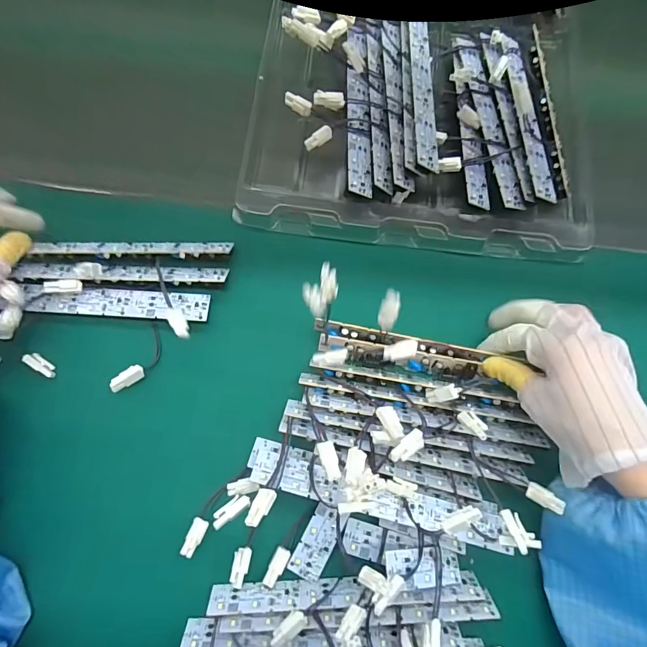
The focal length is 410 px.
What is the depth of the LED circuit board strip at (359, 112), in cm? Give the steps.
Endpoints: (357, 25), (360, 196)
True span ≈ 15.8 cm
Apparent span = √((360 − 357)² + (196 − 25)²) = 171 px
Depth = focal length × true span / apparent span = 410 × 15.8 / 171 = 37.9 cm
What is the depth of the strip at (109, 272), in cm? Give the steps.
Endpoints: (15, 270), (227, 276)
True span ≈ 17.9 cm
Apparent span = √((227 − 15)² + (276 − 270)²) = 212 px
Depth = focal length × true span / apparent span = 410 × 17.9 / 212 = 34.6 cm
